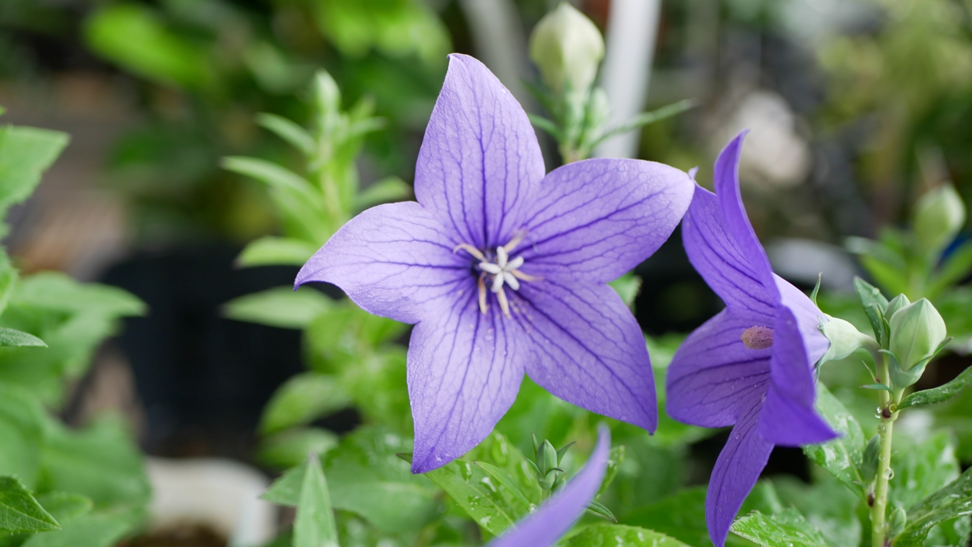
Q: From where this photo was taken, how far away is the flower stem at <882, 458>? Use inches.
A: 5.8 in.
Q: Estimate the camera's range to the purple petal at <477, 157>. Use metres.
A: 0.152 m.
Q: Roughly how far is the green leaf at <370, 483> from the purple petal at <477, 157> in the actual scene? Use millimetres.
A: 60 mm.
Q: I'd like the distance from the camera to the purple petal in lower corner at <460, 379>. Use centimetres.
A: 15.2 cm.
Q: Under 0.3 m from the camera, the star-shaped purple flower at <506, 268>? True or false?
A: True.
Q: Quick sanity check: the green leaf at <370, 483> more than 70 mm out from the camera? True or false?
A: True.
